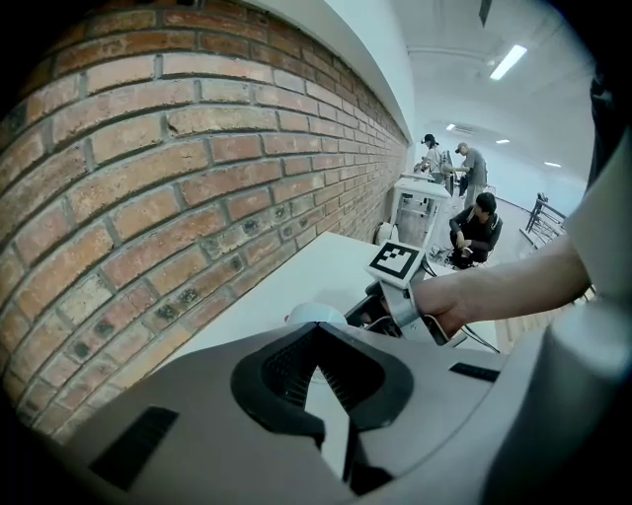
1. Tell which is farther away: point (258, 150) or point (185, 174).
point (258, 150)
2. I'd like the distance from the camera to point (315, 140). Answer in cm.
40.9
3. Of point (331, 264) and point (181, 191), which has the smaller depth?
point (181, 191)
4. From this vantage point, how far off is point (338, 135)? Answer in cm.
49.8
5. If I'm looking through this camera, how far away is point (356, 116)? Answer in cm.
56.6
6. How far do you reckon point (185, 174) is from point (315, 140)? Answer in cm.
38.5
